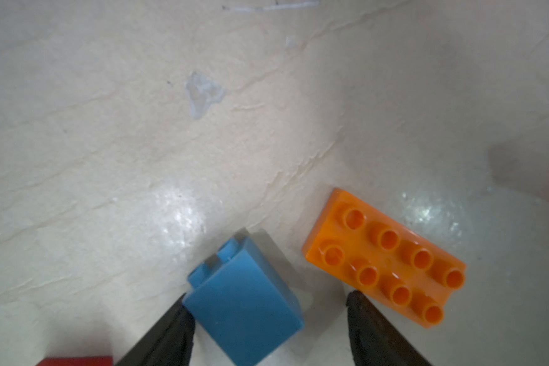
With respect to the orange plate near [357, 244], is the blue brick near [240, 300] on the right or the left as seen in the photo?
Left
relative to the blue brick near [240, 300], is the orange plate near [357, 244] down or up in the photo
Up
